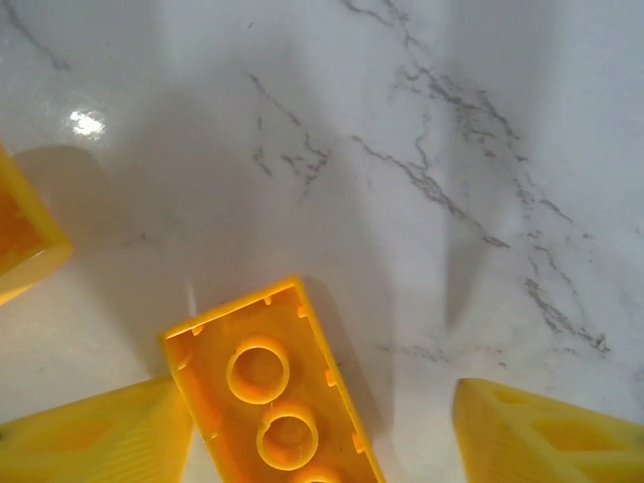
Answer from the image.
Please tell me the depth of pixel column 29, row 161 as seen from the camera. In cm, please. 9.0 cm, roughly.
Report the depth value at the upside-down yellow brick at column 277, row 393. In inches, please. Its depth is about 3.5 in.
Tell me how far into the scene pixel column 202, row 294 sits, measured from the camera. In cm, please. Close to 9.4 cm.
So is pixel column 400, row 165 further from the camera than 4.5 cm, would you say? Yep.
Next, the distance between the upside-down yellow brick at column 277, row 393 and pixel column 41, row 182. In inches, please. I'd say 2.9 in.
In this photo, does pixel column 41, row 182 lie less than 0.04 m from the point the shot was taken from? Nope.
